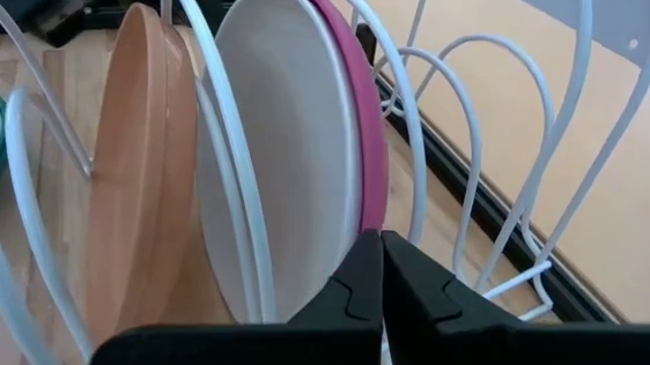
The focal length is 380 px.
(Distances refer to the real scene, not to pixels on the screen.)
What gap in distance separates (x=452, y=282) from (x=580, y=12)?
0.473 feet

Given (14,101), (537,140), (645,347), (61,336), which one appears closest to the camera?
(645,347)

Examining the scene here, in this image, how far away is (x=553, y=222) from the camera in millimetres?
340

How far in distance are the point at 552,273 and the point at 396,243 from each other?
0.819 ft

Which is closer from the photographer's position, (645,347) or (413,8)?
(645,347)

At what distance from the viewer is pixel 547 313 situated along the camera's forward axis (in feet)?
0.878

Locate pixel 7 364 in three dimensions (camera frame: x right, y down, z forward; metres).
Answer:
(-0.179, 0.103, 0.220)

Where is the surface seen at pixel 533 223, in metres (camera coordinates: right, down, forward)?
(0.195, 0.038, 0.336)

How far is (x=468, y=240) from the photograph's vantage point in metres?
0.313

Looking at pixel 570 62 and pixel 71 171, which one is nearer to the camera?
pixel 71 171

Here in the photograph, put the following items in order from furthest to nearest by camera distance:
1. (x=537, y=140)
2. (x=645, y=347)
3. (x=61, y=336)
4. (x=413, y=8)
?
1. (x=413, y=8)
2. (x=537, y=140)
3. (x=61, y=336)
4. (x=645, y=347)

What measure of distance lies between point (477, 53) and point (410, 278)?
23.58 inches

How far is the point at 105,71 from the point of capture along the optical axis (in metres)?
0.436

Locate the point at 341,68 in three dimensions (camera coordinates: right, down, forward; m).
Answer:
(0.007, -0.047, 0.153)

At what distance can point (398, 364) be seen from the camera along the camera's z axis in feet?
0.263

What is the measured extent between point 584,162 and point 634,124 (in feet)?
0.511

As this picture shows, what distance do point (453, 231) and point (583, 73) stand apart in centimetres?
18.8

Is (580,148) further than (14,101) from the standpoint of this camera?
Yes

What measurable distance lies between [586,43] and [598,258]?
0.246 meters

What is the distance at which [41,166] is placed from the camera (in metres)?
0.326

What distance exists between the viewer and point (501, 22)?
0.691 meters

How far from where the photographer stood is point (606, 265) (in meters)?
0.310

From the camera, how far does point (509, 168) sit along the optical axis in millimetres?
390
